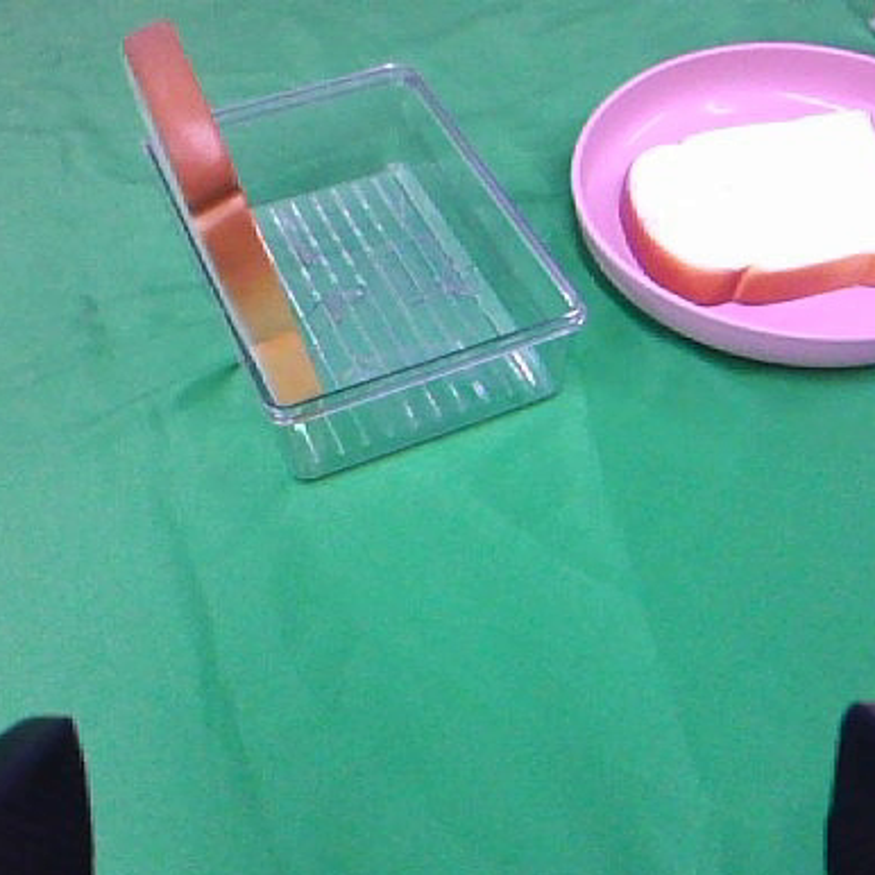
The planar move that aligns the end effector with the bread near (774, 209) is 15.0 centimeters right and 1.2 centimeters up.
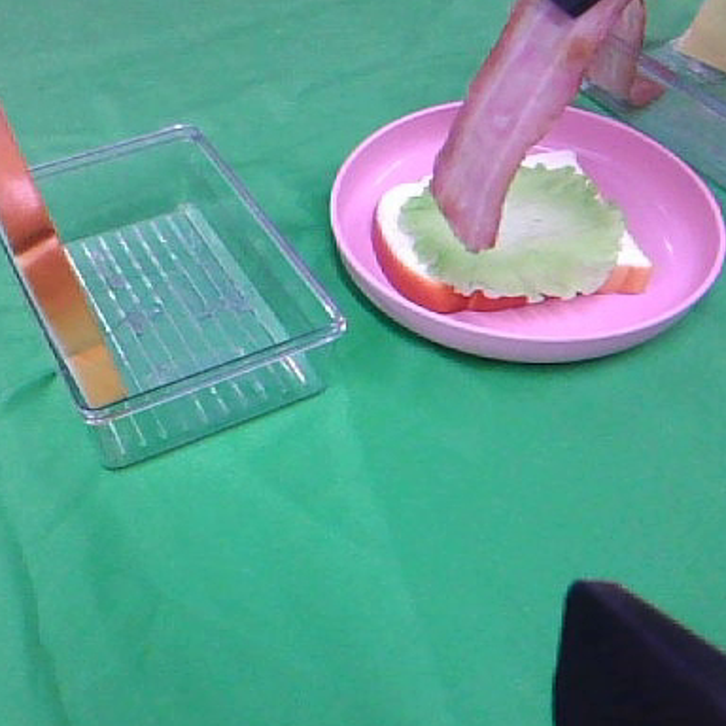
The planar move that aligns the end effector with the bacon near (534, 70) is 12.9 centimeters right and 6.4 centimeters up.
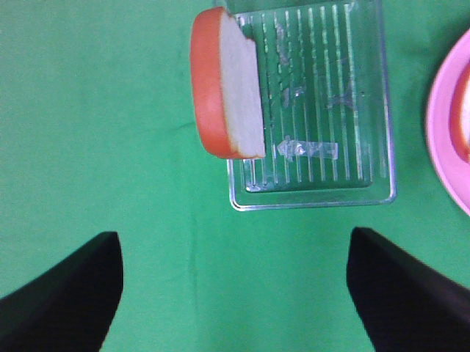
The planar move that aligns the end effector with the bread near (224, 69) is 0.4 centimeters left and 4.6 centimeters up.
